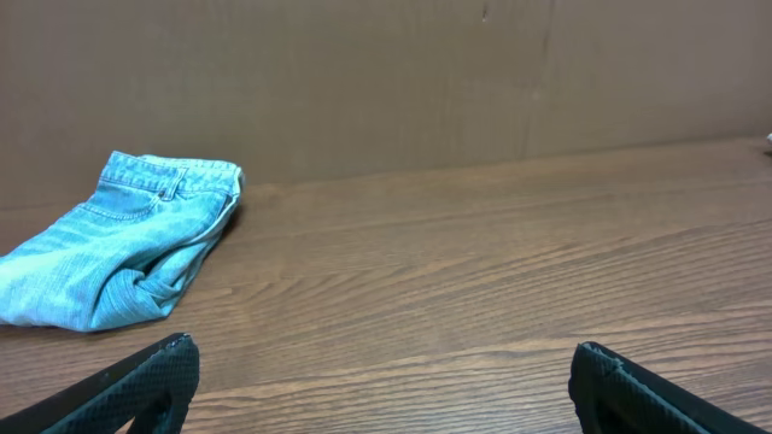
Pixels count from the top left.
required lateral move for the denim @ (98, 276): Left.
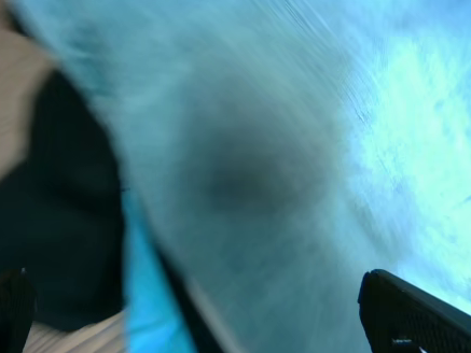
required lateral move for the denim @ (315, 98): Right.
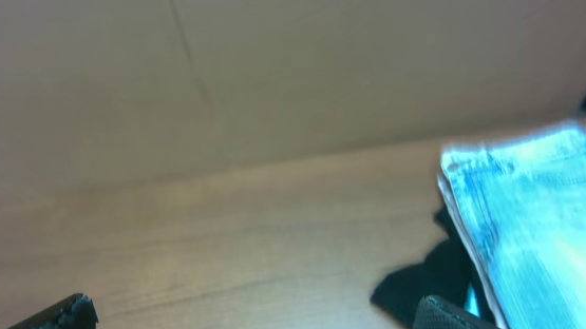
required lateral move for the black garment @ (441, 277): Right.
